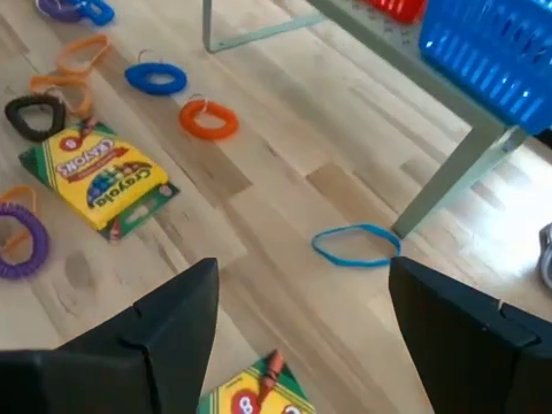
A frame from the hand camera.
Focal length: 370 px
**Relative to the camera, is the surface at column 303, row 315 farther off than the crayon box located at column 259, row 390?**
Yes.

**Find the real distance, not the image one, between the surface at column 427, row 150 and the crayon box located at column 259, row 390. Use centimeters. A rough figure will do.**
About 30 centimeters, straight-line.

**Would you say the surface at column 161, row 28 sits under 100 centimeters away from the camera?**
Yes.

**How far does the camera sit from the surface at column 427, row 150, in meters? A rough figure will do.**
The camera is 0.40 meters from the surface at column 427, row 150.

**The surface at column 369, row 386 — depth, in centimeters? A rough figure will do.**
That's 26 centimeters.

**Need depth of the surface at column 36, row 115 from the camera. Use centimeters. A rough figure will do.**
That's 34 centimeters.

